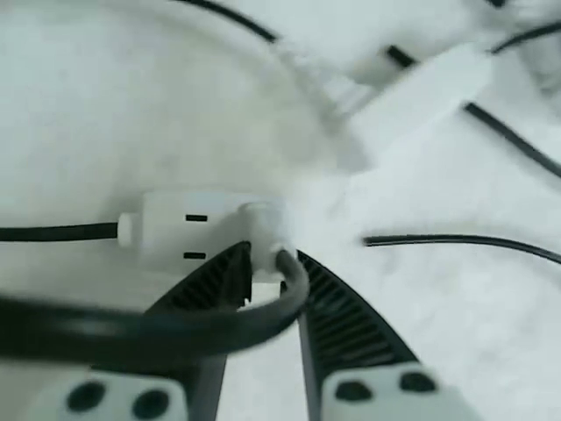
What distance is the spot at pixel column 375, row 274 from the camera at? 14.9 centimetres
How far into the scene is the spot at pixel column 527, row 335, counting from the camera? 15.2 centimetres
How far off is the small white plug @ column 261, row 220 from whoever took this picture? 12.9 centimetres
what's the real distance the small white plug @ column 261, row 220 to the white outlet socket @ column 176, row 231 3.1 centimetres
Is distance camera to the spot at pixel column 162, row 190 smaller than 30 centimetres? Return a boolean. true
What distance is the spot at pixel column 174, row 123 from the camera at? 14.9 centimetres
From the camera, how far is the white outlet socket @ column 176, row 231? 13.6 centimetres
